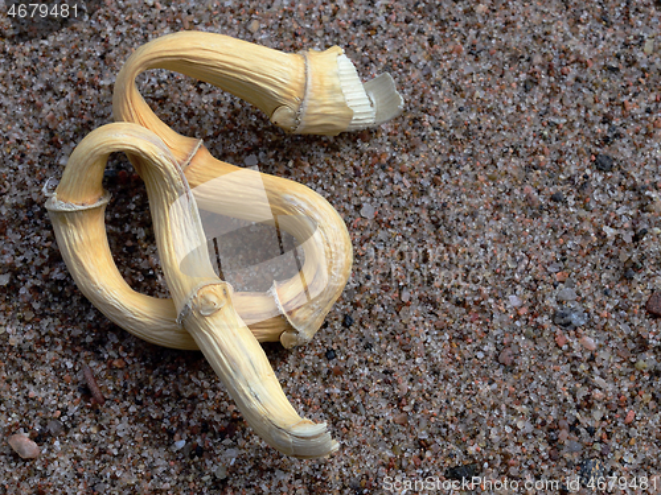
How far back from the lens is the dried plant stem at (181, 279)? 175 mm.
